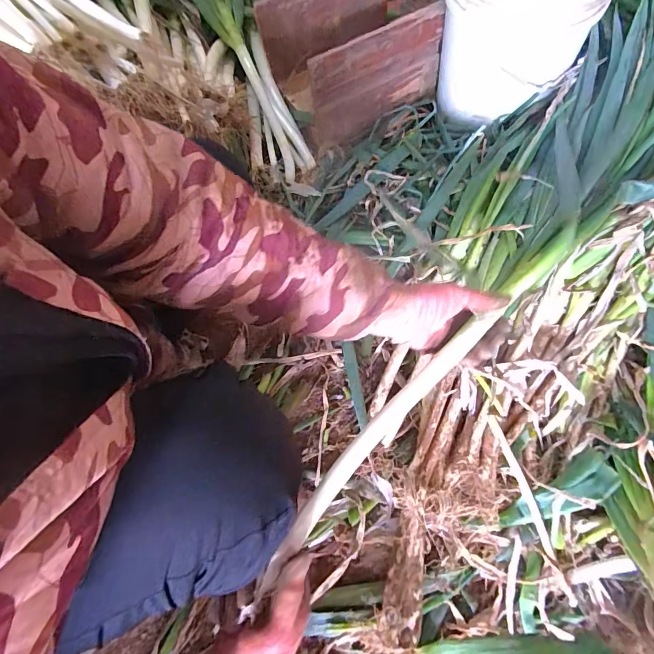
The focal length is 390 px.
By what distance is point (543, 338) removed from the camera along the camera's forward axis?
62.3 centimetres

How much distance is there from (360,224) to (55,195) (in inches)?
26.71

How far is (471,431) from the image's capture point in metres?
0.613

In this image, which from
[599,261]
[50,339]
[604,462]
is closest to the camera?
[50,339]

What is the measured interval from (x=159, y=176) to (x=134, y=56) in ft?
1.854

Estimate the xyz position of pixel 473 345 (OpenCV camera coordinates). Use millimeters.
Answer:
(186, 19, 481)

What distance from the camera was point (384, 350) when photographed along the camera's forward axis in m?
0.748

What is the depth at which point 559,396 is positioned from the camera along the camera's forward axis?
0.585m

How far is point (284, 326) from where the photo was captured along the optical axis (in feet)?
1.386

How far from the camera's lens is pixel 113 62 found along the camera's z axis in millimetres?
642

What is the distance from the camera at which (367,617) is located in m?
0.622

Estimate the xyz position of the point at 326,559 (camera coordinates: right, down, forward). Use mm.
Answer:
(5, 362, 671)

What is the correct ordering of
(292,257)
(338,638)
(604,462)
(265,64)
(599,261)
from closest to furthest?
(292,257)
(604,462)
(599,261)
(338,638)
(265,64)

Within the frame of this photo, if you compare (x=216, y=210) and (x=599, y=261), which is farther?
(x=599, y=261)

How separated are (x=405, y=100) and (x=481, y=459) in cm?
81.1

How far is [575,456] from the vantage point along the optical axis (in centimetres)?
57.0

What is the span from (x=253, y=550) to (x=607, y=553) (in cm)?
56.2

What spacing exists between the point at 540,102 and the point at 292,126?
21.69 inches

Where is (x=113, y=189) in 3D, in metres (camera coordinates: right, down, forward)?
(-0.139, -0.093, 0.261)

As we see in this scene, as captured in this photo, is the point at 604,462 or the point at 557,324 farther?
the point at 557,324

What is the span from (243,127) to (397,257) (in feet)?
1.508

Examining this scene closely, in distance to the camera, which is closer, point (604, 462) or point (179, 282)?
point (179, 282)

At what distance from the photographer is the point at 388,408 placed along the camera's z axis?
0.481m
